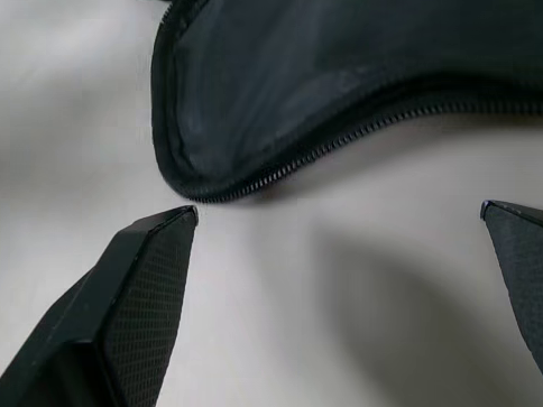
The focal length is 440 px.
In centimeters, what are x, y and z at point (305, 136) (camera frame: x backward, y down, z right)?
(-12.7, -1.9, 1.0)

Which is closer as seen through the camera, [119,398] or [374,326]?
[119,398]

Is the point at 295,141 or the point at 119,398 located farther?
the point at 295,141

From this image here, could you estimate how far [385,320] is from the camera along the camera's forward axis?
4.40 inches

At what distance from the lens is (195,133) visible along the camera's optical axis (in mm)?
165

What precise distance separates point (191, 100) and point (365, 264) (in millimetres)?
98

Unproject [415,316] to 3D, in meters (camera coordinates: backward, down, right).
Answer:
(-0.108, 0.028, 0.035)

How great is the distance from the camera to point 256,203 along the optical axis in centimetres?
14.5

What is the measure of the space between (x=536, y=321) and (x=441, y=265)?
0.030m

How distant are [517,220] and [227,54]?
12.6 centimetres

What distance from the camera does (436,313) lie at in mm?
105

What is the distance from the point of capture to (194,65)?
0.601 feet

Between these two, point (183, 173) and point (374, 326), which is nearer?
point (374, 326)

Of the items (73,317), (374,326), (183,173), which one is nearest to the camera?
(73,317)

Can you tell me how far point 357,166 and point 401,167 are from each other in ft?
0.045

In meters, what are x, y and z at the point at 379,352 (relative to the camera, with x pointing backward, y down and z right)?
(-0.109, 0.037, 0.027)

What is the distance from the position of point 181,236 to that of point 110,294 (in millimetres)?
31

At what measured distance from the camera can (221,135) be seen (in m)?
0.154

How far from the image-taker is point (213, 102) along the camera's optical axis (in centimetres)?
16.6

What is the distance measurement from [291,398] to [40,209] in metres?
0.148

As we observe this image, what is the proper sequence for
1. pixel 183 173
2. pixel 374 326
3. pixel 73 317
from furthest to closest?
pixel 183 173
pixel 374 326
pixel 73 317

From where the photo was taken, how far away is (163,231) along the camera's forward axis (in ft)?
0.275

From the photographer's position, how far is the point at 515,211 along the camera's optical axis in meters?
0.088
